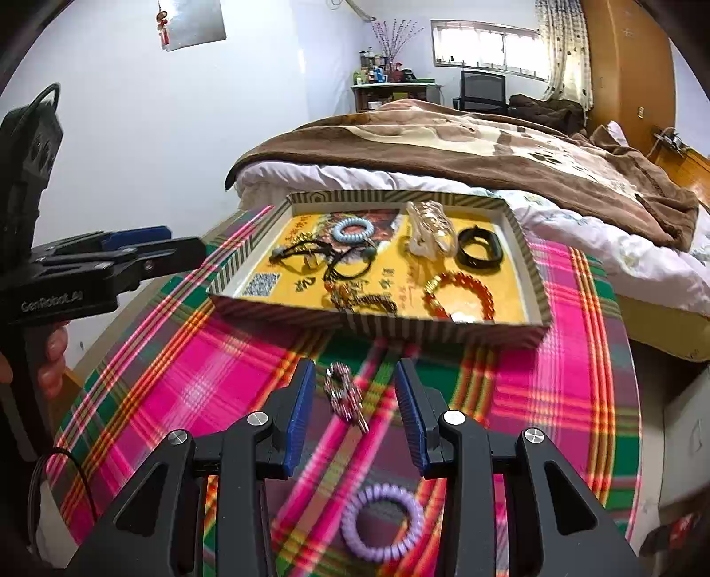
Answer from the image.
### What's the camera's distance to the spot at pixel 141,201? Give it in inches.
37.4 in

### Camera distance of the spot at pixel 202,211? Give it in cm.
128.7 cm

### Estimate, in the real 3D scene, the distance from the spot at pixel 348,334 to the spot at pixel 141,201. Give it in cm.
131.9 cm

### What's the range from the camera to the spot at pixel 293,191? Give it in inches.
28.6 in

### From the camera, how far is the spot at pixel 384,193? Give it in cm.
37.3 cm

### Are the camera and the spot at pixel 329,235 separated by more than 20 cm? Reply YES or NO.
YES

